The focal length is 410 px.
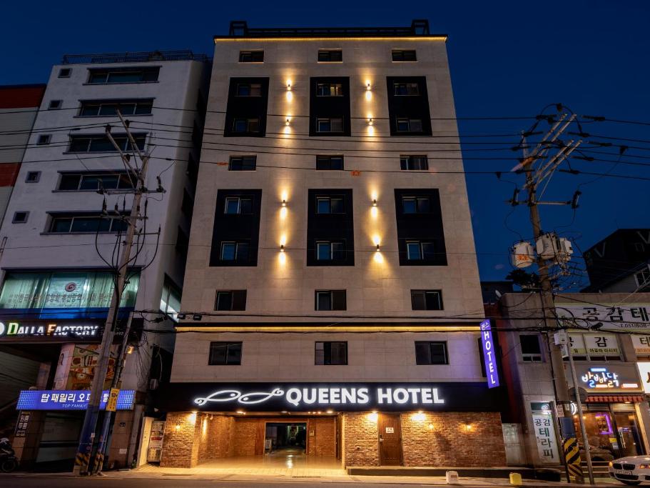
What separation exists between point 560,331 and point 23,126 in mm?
37871

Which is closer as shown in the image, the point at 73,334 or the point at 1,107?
the point at 73,334

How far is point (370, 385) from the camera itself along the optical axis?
75.2 feet

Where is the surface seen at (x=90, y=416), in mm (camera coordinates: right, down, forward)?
(-9904, 7256, 17341)

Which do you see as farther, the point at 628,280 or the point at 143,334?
the point at 628,280

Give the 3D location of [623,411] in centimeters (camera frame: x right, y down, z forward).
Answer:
(1743, 974, 2437)

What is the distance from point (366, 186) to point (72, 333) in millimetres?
20514

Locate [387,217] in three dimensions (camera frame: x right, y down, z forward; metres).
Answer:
(4.24, -1.78, 28.04)

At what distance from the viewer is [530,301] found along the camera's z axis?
2548cm

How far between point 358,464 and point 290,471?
3.70 m

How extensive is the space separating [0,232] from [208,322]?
1606 cm

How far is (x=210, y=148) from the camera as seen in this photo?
99.5 feet

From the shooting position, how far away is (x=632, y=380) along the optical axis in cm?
2436

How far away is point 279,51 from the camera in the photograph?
112 feet

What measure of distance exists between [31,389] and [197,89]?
24.1 metres

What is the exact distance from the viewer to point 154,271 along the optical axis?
25.9 meters

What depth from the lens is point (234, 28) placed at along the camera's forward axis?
118 feet

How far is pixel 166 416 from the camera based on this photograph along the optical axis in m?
23.0

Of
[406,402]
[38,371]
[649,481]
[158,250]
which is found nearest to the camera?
[649,481]

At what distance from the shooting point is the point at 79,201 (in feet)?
92.1

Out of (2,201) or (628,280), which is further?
(628,280)

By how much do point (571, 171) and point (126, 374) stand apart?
25.4m

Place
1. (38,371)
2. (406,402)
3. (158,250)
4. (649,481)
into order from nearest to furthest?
(649,481)
(406,402)
(158,250)
(38,371)
